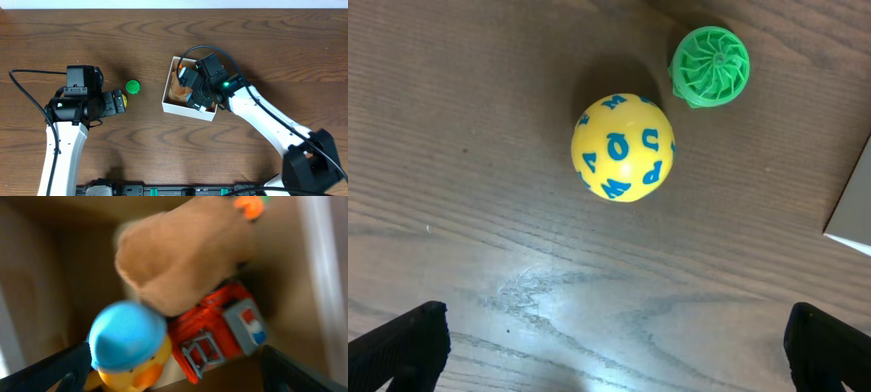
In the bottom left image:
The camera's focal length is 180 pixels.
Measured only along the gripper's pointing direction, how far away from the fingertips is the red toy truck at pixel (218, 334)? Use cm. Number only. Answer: 3.4
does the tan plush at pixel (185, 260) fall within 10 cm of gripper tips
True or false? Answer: true
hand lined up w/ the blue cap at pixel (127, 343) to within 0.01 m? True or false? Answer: false
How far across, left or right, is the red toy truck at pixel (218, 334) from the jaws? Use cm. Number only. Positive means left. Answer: -3.4
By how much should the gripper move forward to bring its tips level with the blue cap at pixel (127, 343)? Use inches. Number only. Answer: 0.8
